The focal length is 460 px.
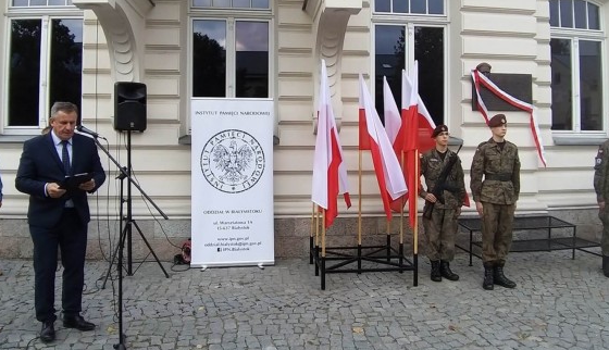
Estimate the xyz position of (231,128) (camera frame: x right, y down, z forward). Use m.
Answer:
(-0.96, -0.61, 5.95)

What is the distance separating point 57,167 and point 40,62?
3700 millimetres

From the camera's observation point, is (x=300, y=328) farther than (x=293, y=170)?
No

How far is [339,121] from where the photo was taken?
639 cm

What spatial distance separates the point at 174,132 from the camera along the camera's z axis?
6.35 m

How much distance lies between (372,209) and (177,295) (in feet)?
9.62

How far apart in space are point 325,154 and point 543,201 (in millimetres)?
4115

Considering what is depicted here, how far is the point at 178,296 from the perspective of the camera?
493 centimetres

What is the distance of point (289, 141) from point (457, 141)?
2.47 m

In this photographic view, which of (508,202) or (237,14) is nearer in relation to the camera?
(508,202)

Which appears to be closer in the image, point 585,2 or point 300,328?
point 300,328

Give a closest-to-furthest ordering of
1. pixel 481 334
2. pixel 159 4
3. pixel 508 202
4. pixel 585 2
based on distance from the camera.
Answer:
1. pixel 481 334
2. pixel 508 202
3. pixel 159 4
4. pixel 585 2

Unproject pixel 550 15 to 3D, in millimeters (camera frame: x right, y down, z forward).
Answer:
(4248, -2752, 7782)

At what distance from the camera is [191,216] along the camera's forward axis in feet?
19.5

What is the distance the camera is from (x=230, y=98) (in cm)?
597

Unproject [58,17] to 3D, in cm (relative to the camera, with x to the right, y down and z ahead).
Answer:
(-363, -231, 662)

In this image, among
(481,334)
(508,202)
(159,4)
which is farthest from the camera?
(159,4)

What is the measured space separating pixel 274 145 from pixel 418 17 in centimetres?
300

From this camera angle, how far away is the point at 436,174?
5.56 metres

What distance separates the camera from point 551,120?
766cm

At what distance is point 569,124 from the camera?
797 centimetres

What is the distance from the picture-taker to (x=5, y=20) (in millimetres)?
6604

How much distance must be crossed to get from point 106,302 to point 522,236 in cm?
583
